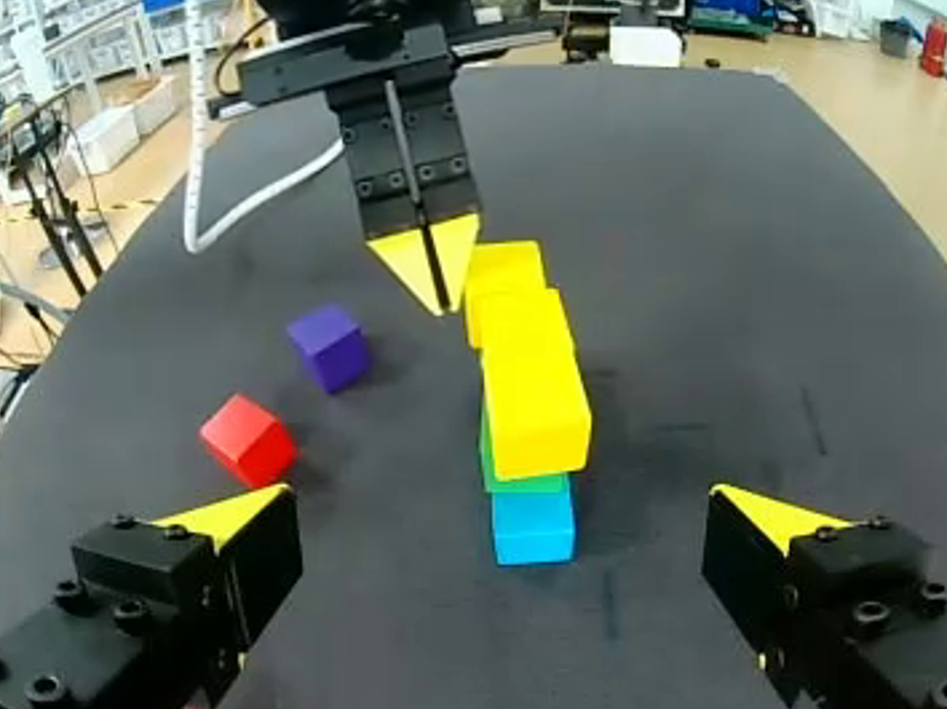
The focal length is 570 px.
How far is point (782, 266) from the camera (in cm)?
35.6
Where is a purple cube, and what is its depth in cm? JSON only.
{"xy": [330, 341], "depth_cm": 27.4}
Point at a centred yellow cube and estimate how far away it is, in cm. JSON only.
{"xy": [533, 389], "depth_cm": 17.3}
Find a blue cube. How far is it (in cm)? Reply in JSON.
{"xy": [533, 523], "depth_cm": 20.1}
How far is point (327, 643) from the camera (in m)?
0.18
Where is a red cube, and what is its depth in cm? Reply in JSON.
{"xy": [247, 437], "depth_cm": 22.9}
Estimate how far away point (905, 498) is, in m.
0.22
